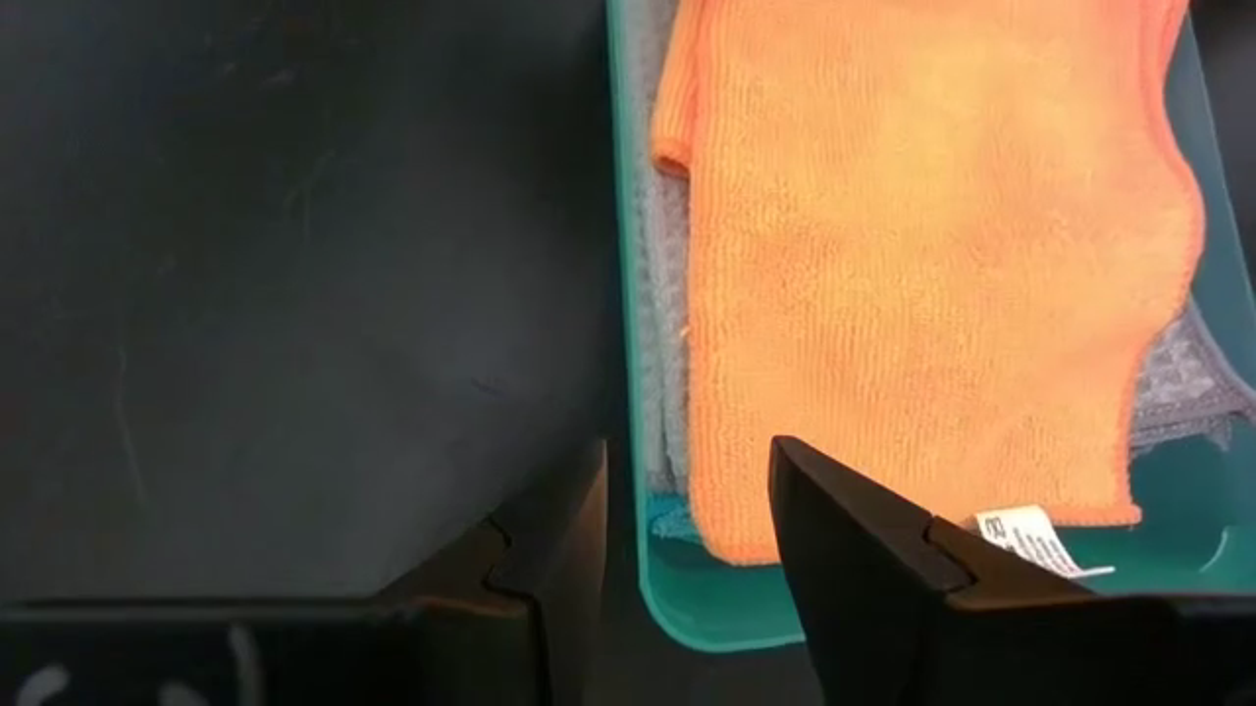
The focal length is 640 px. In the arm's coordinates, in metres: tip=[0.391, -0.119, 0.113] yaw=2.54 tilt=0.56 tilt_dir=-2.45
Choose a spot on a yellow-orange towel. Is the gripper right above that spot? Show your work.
Yellow-orange towel: at (948, 212)
Spot straight below the gripper: (606, 476)
Offset right in the picture ≈ 0.089 m
Offset up in the picture ≈ 0.072 m
Picture right, in the arm's axes = (cos(yaw), sin(yaw)) = (cos(2.54), sin(2.54)) = (-0.824, 0.566)
Picture up, in the arm's axes = (-sin(yaw), cos(yaw)) = (-0.566, -0.824)
Move = offset right × picture right + offset up × picture up = 0.089 × (-0.824, 0.566) + 0.072 × (-0.566, -0.824) = (-0.114, -0.009) m
Target = tip + move = (0.391, -0.119) + (-0.114, -0.009) = (0.277, -0.128) m
Distance to move = √((-0.114)² + (-0.009)²) = 0.114 m
Lined up (within 0.02 m)? 0.114 ≥ 0.02, so no
